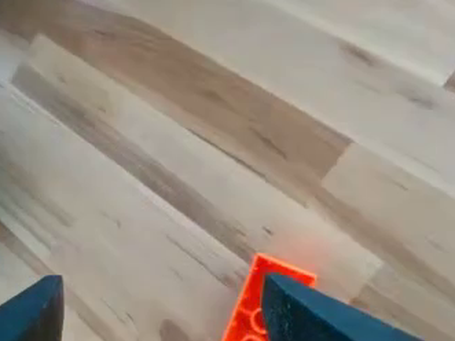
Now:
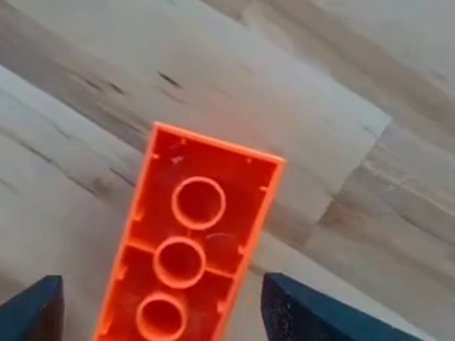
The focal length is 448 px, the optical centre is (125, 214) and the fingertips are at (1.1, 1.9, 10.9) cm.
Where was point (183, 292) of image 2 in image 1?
[264, 336]
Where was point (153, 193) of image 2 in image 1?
[253, 286]
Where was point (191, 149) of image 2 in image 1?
[273, 266]
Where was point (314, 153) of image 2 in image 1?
[341, 275]
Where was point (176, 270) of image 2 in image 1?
[261, 324]
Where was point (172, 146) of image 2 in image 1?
[264, 264]
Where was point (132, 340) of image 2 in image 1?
out of view
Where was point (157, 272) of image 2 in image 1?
[252, 324]
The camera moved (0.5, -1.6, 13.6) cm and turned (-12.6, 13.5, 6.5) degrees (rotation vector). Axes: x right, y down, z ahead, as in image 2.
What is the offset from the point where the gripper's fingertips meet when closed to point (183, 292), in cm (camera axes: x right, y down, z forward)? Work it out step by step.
Same point in image 1: (264, 336)
Lens distortion: small
Without the rotation = (264, 336) rotated by (12.6, -13.5, -6.5) degrees = (158, 222)
Shift in y = 222 − 292 = -70 px
Pixels from centre = 222 − 214 = 8 px
Depth = (focal length × move down − pixels from centre × move ahead) ÷ shift = (448 × (-1.6) − 8 × 13.6) ÷ (-70) = (-716.8 − 108.8) ÷ (-70) = -825.6 ÷ (-70) = 11.8 cm
Right of the camera = (x − centre x) × depth ÷ focal length = (183 − 125) × 11.8 ÷ 448 = 1.5 cm
Down from the camera = (y − centre y) × depth ÷ focal length = (292 − 214) × 11.8 ÷ 448 = 2.1 cm
Offset = (right, down, depth) − fingertips = (1.5, 2.1, 11.8) − (1.1, 1.9, 10.9) = (0.4, 0.2, 0.9) cm
Between the fingers? maybe
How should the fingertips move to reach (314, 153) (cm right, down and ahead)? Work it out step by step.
Same point in image 1: (341, 275)
Lens distortion: small
Without the rotation = (341, 275) rotated by (12.6, -13.5, -6.5) degrees = (222, 158)
Shift in x = 222 − 314 = -92 px
Pixels from centre = 222 − 125 = 97 px
Depth = (focal length × move right − pixels from centre × move ahead) ÷ shift = (448 × 0.5 − 97 × 13.6) ÷ (-92) = (224 − 1319.2) ÷ (-92) = -1095.2 ÷ (-92) = 11.9 cm
Right of the camera = (x − centre x) × depth ÷ focal length = (314 − 125) × 11.9 ÷ 448 = 5.0 cm
Down from the camera = (y − centre y) × depth ÷ focal length = (153 − 214) × 11.9 ÷ 448 = -1.6 cm
Offset = (right, down, depth) − fingertips = (5.0, -1.6, 11.9) − (1.1, 1.9, 10.9) = (3.9, -3.5, 1.0) cm
Between the fingers? no
